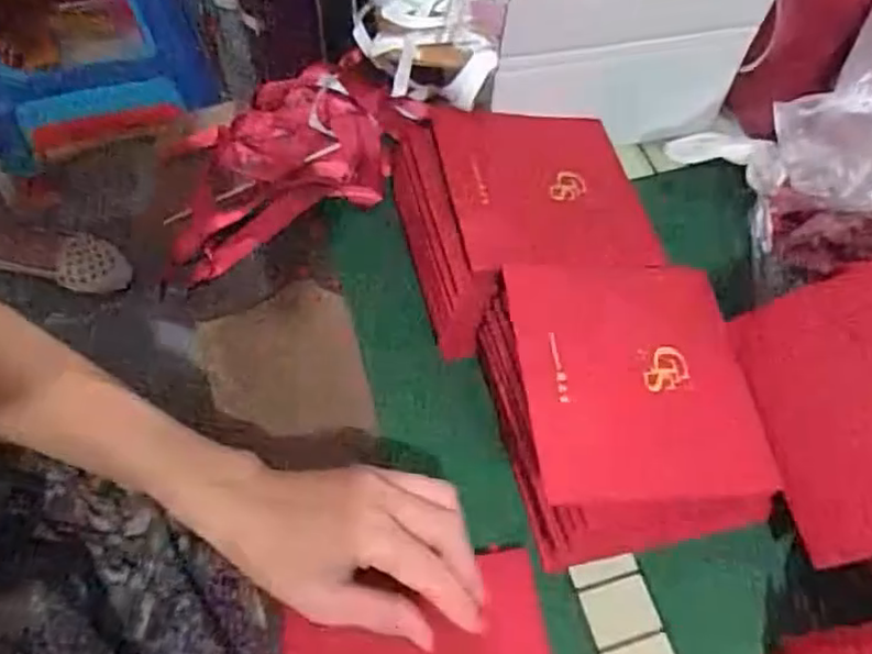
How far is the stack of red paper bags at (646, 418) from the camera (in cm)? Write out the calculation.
Opposite edges: (569, 267), (654, 549)
True size ≈ 17.6 cm
Size in the image = √((654 − 569)² + (549 − 267)²) = 295 px
Focal length ≈ 720 px
Distance from the camera = focal length × true size / size in the image = 720 × 17.6 / 295 = 43.0 cm
